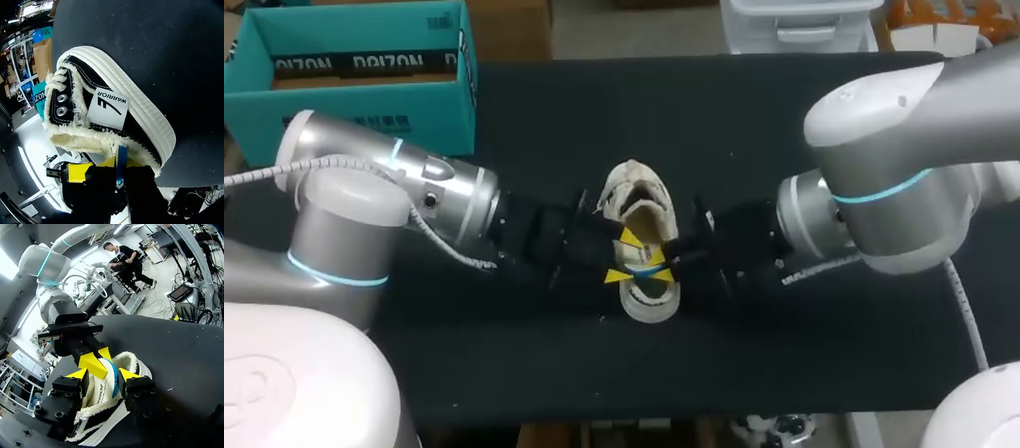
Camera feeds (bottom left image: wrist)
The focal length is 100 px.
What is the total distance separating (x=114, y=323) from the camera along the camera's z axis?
1.174 feet

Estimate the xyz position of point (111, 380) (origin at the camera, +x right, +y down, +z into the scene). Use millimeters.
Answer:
(0, 54, 112)

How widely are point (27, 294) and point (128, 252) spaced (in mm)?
4213

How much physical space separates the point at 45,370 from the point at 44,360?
447mm

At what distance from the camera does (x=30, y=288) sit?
2.768 metres

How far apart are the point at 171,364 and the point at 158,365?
0.023 meters

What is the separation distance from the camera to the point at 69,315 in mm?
164

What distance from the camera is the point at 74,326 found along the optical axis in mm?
160

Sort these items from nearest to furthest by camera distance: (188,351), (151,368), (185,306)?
1. (188,351)
2. (151,368)
3. (185,306)

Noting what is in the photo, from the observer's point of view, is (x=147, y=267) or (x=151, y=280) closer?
(x=151, y=280)

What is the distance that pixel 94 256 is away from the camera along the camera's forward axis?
12.236 feet

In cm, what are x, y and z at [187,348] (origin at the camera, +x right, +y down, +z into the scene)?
(11.9, 2.1, 12.1)

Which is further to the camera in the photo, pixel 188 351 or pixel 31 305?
pixel 31 305

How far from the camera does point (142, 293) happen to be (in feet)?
6.872

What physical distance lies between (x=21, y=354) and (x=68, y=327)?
14.869ft

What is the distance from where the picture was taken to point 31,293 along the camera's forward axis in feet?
9.666

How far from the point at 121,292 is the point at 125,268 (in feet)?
2.342

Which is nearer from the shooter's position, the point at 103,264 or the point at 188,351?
the point at 188,351

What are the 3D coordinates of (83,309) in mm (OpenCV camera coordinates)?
(-354, -335, 1182)

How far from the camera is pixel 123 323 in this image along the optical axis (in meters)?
0.312

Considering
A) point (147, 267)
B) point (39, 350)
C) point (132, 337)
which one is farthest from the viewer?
point (39, 350)

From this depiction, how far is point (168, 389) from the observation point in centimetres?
10.8

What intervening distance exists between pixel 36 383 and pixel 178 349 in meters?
3.960
